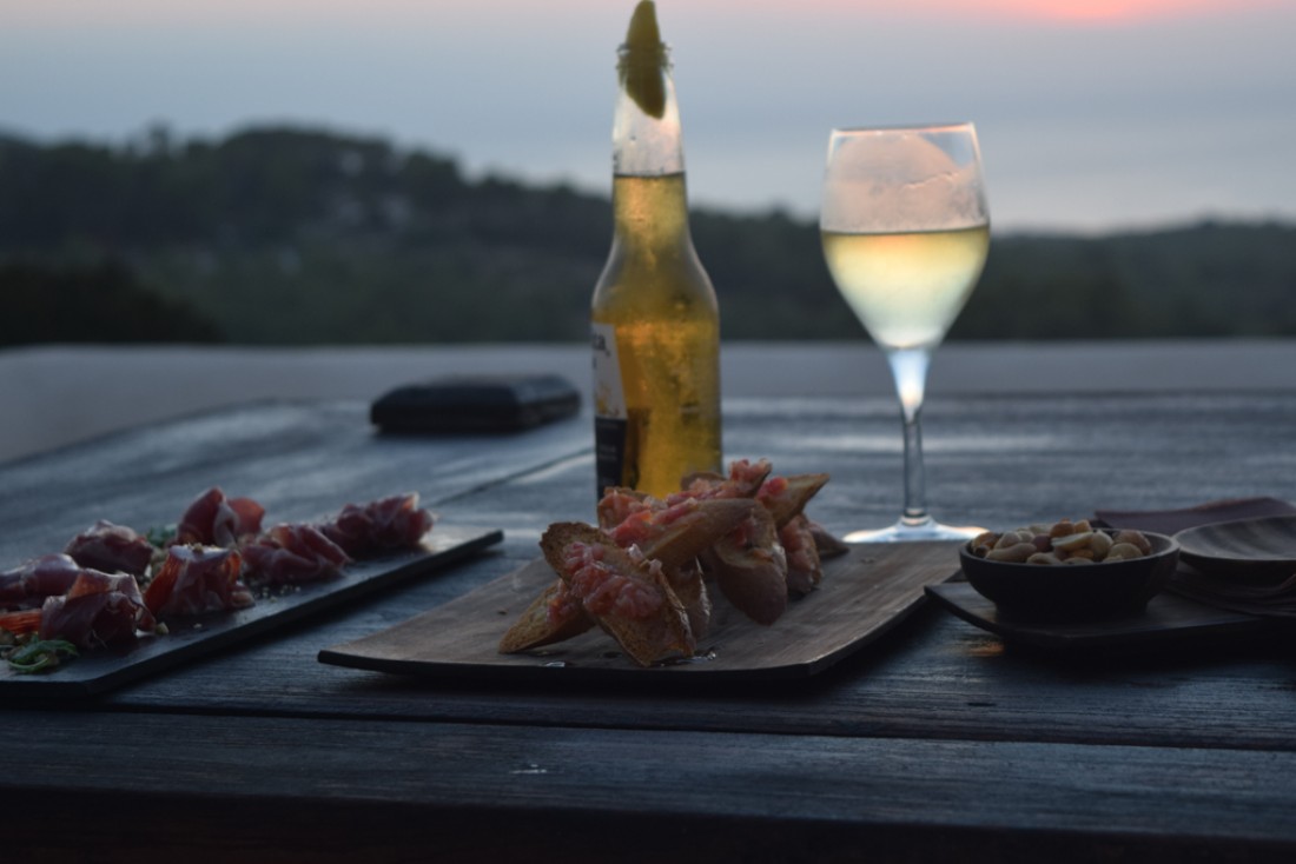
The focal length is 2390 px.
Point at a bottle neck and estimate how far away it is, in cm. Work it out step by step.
Pixel: (648, 155)
Edge pixels: (640, 54), (650, 246)
Span in pixels = sqrt((650 - 640)^2 + (246 - 54)^2) = 192 px
Actual span ≈ 10.1 cm
Distance from the camera = focal length * actual span / span in pixels = 2390 * 10.1 / 192 = 125.7 cm
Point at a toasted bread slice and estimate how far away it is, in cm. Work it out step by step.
Pixel: (620, 592)
Edge pixels: (549, 526), (687, 656)
Span in pixels = sqrt((687 - 549)^2 + (656 - 526)^2) = 190 px
Actual span ≈ 7.7 cm
Distance from the camera = focal length * actual span / span in pixels = 2390 * 7.7 / 190 = 96.9 cm
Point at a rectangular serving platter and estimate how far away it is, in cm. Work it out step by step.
Pixel: (718, 657)
Edge pixels: (319, 657), (957, 564)
Span in pixels = sqrt((957 - 319)^2 + (657 - 564)^2) = 645 px
Actual span ≈ 27.2 cm
Distance from the camera = focal length * actual span / span in pixels = 2390 * 27.2 / 645 = 100.8 cm
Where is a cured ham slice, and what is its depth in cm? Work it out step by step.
Pixel: (96, 611)
Edge pixels: (40, 619), (146, 606)
Span in pixels = sqrt((146 - 40)^2 + (619 - 606)^2) = 107 px
Actual span ≈ 4.7 cm
Distance from the camera = focal length * actual span / span in pixels = 2390 * 4.7 / 107 = 105.0 cm
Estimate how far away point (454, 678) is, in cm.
97.4
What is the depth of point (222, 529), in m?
1.24
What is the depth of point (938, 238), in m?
1.23
